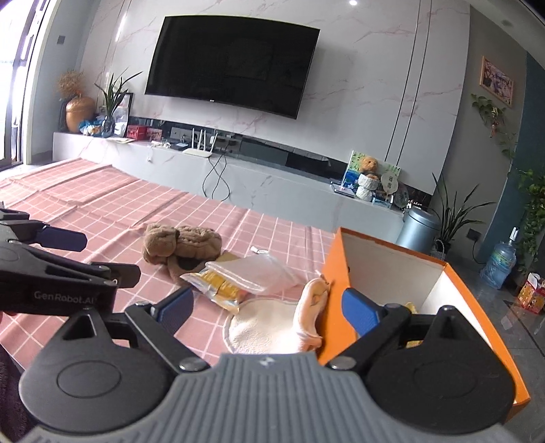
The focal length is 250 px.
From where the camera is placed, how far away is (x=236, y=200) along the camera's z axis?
1705mm

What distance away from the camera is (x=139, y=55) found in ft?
5.228

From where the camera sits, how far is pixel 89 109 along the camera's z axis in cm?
174.6

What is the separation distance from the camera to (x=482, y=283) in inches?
64.19

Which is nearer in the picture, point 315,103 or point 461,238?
point 315,103

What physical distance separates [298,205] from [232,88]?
37.13 inches

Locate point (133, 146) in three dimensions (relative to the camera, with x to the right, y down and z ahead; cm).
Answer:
(-102.0, -62.6, 164.9)

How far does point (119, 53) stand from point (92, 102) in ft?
1.732

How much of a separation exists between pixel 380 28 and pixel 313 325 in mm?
2040

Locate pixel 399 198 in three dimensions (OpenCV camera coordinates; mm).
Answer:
(947, -226, 1689)

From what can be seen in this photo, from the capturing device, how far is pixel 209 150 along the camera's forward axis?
1.789m

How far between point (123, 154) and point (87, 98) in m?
0.874

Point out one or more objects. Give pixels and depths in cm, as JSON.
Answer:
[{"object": "orange box", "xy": [477, 307], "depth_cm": 24.9}, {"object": "white fluffy cloth", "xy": [262, 324], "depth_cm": 31.8}, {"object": "packet", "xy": [238, 276], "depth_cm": 33.0}, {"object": "tablecloth", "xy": [102, 204], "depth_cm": 49.6}]

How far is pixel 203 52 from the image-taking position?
148.1cm

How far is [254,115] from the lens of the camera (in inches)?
67.55

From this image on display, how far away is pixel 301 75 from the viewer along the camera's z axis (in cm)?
146.6

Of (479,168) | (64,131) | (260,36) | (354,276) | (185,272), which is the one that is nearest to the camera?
(185,272)

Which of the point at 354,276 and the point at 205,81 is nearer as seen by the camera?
the point at 354,276
